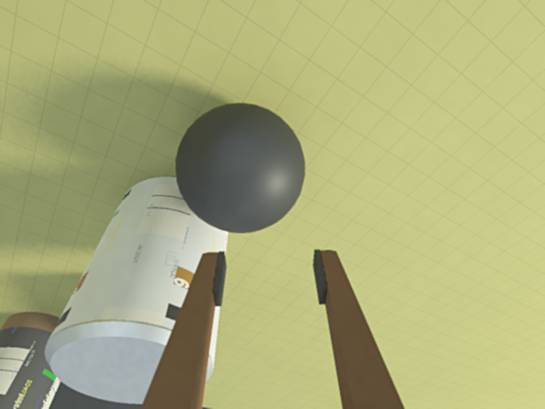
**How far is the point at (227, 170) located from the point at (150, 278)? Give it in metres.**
Roughly 0.060 m

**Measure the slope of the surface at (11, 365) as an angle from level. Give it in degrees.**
Roughly 90°

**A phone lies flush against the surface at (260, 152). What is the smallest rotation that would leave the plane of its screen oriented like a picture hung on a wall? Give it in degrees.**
Roughly 40°

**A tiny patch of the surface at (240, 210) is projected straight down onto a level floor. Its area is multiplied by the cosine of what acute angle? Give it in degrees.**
Roughly 4°

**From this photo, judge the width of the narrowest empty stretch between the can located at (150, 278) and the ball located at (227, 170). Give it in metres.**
Roughly 0.008 m

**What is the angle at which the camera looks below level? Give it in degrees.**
Roughly 51°

